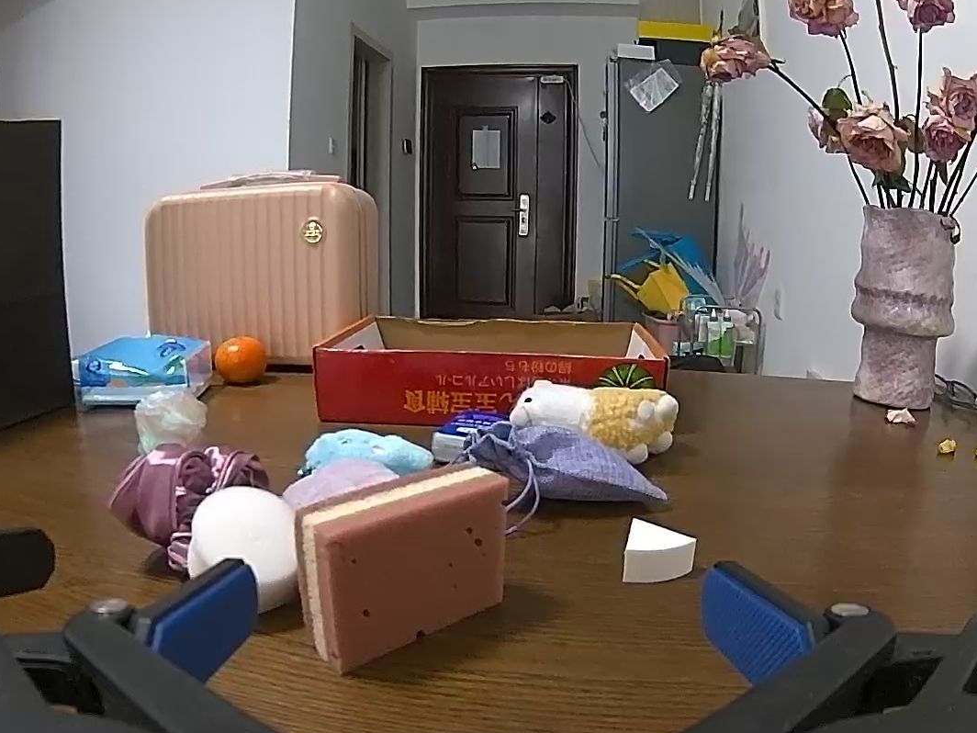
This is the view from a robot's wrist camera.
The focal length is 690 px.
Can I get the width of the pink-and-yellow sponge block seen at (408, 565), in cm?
10.2 centimetres
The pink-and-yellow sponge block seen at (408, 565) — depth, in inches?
11.5 inches
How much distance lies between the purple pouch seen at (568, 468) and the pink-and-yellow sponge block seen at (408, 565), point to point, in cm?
17.9 centimetres
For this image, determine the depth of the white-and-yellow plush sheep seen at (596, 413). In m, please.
0.517 metres
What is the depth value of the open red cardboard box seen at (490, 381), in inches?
24.3 inches
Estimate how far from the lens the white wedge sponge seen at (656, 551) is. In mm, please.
357 millimetres
